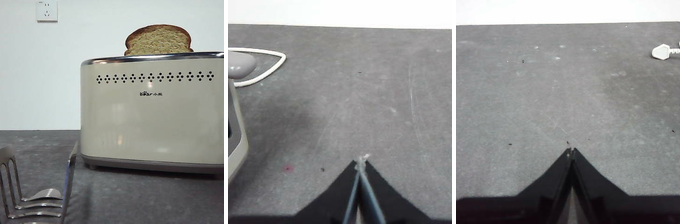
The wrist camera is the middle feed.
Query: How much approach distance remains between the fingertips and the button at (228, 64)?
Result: 2.9 in
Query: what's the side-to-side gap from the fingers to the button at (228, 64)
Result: 3.7 in left
